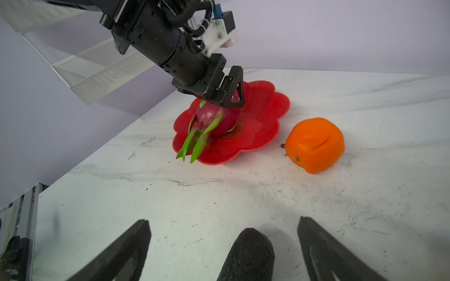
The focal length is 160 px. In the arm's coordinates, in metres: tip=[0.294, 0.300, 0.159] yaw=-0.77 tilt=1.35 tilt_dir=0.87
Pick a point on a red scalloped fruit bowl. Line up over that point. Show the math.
Red scalloped fruit bowl: at (268, 104)
Spot straight below the gripper: (252, 269)
Gap right in the image ≈ 0.079 m
Gap up in the image ≈ 0.272 m
Image right, in the arm's axes = (cos(yaw), sin(yaw)) = (cos(-0.77), sin(-0.77)) = (0.718, -0.696)
Image up, in the arm's axes = (-sin(yaw), cos(yaw)) = (0.696, 0.718)
Move = gap right × image right + gap up × image up = 0.079 × (0.718, -0.696) + 0.272 × (0.696, 0.718) = (0.246, 0.140) m
Target = tip + move = (0.294, 0.300) + (0.246, 0.140) = (0.540, 0.440) m
Length of the move = √(0.246² + 0.140²) = 0.283 m
Lined up before moving (within 0.02 m)? 0.283 ≥ 0.02, so no
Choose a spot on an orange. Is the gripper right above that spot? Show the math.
Orange: at (314, 145)
Spot straight below the gripper: (252, 269)
Gap right in the image ≈ 0.106 m
Gap up in the image ≈ 0.112 m
Image right, in the arm's axes = (cos(yaw), sin(yaw)) = (cos(-0.77), sin(-0.77)) = (0.718, -0.696)
Image up, in the arm's axes = (-sin(yaw), cos(yaw)) = (0.696, 0.718)
Move = gap right × image right + gap up × image up = 0.106 × (0.718, -0.696) + 0.112 × (0.696, 0.718) = (0.154, 0.007) m
Target = tip + move = (0.294, 0.300) + (0.154, 0.007) = (0.448, 0.307) m
Length of the move = √(0.154² + 0.007²) = 0.154 m
Lined up (within 0.02 m)? 0.154 ≥ 0.02, so no
